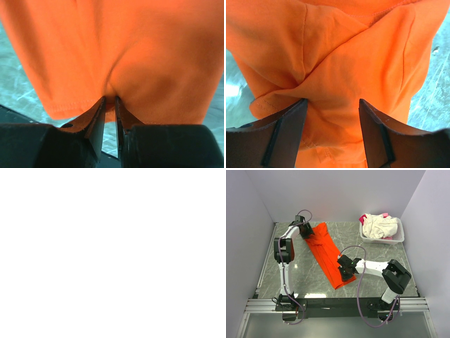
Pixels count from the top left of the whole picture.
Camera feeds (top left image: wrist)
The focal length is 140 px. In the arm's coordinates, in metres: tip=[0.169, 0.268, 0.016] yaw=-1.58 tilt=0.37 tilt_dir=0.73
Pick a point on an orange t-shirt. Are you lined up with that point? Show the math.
Orange t-shirt: pixel (140, 45)
Where the gripper would land: (109, 100)
Gap right in the image ≈ 0.025 m
Gap up in the image ≈ 0.061 m
Image right, in the arm's axes = (cos(yaw), sin(yaw)) = (cos(-1.58), sin(-1.58)) = (-0.009, -1.000)
Image up, in the arm's axes = (-sin(yaw), cos(yaw)) = (1.000, -0.009)
Move = gap right × image right + gap up × image up = 0.025 × (-0.009, -1.000) + 0.061 × (1.000, -0.009) = (0.061, -0.026) m
Target = tip + move = (0.169, 0.268) + (0.061, -0.026) = (0.230, 0.242) m
Distance to move = √(0.061² + (-0.026)²) = 0.066 m
Lined up (within 0.02 m)? 0.066 ≥ 0.02, so no
